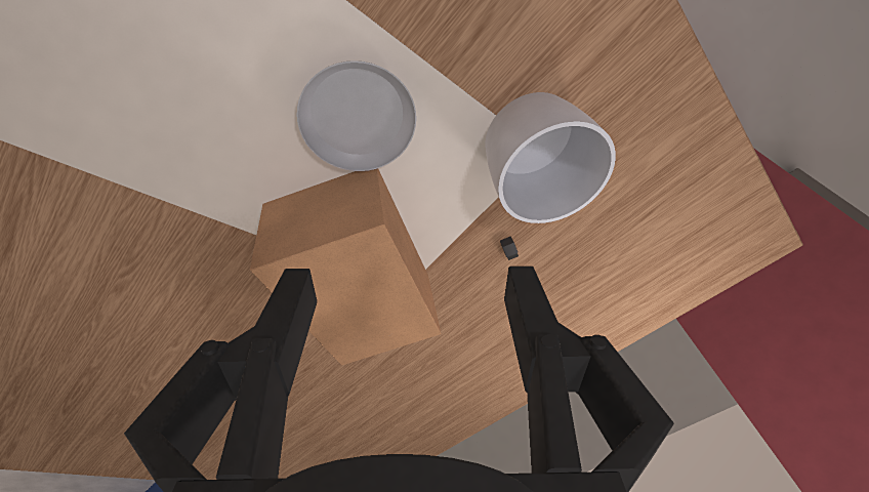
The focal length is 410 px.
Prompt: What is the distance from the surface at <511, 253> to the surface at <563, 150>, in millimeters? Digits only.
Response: 147

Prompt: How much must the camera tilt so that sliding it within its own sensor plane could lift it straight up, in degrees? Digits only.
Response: 45

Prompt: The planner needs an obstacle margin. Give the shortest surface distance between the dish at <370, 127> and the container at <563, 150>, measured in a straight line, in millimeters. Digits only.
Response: 73

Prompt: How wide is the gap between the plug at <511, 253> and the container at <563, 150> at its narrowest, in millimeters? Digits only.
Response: 90

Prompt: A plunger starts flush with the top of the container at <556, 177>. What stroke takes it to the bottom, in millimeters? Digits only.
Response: 70

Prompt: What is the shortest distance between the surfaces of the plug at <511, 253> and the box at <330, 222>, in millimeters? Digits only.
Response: 102

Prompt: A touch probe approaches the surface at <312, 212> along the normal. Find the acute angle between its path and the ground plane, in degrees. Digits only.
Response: 0

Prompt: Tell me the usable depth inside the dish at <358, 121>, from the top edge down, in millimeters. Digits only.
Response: 13

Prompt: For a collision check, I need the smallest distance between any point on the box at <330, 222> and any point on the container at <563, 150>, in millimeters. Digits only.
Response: 102

